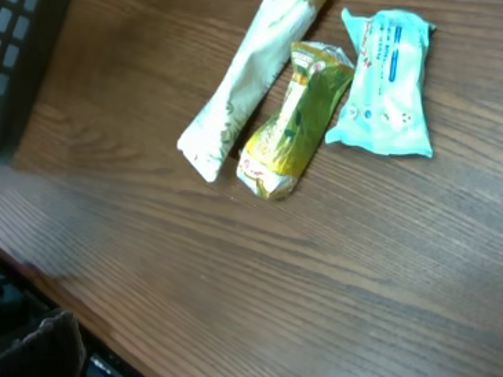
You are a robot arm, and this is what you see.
[request] If the arm must grab whichever item is horizontally nearer the right edge of the image, which does it take, the pasta packet seen at (284, 143) or the teal wipes pack seen at (382, 123)?
[reply] The teal wipes pack.
[request] Quick one: tapping the teal wipes pack seen at (382, 123) to move it nearer the pasta packet seen at (284, 143). right or left side, as seen in the image?
[reply] Right.
